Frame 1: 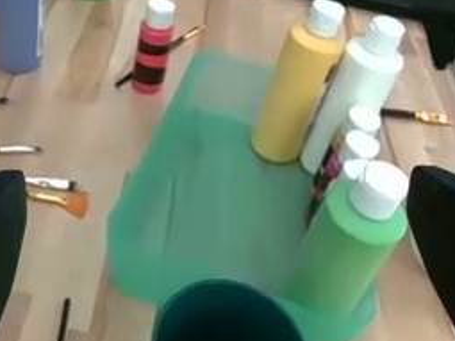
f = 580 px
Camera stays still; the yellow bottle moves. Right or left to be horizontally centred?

left

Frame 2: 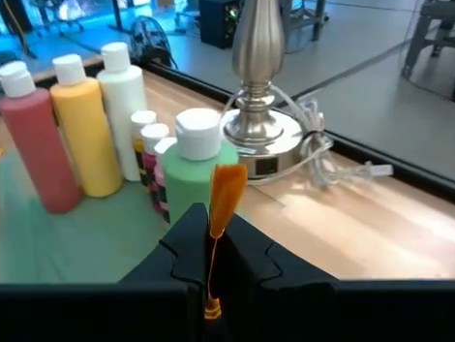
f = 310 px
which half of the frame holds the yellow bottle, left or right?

left

